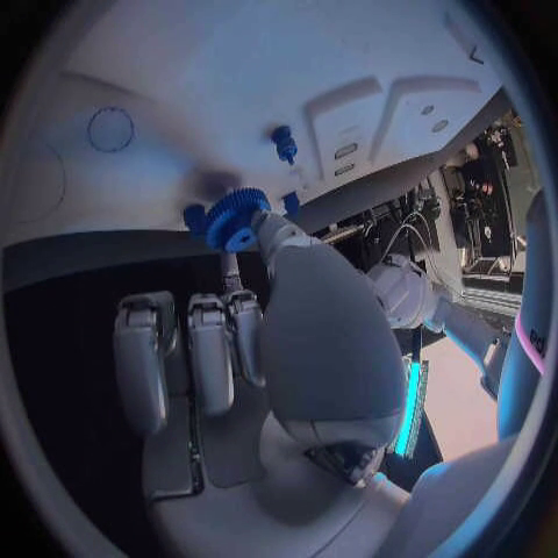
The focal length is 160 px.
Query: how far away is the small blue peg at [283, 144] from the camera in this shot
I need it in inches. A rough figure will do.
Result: 4 inches.
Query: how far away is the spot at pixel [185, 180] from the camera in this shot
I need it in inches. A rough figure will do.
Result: 4 inches.
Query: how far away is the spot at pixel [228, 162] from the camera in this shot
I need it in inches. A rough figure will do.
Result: 4 inches.
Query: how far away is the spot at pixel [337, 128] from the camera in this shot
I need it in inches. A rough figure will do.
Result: 4 inches.
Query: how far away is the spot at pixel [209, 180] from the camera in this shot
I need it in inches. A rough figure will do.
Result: 4 inches.
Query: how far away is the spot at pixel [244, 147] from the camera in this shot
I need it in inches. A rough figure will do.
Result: 4 inches.
